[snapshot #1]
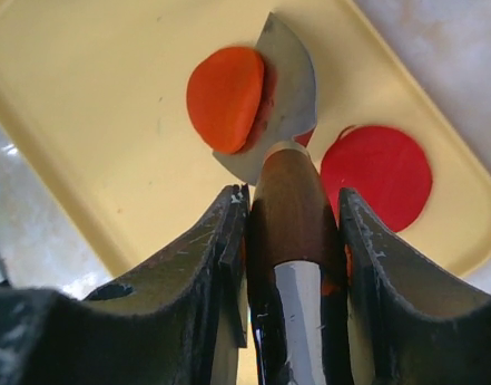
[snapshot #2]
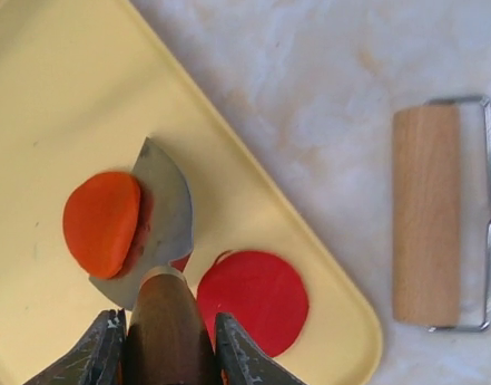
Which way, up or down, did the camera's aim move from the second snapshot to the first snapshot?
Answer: down
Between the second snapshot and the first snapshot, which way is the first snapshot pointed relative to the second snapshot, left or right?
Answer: left
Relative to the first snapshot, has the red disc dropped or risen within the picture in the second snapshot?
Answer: dropped
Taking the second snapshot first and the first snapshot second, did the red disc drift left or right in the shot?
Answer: right
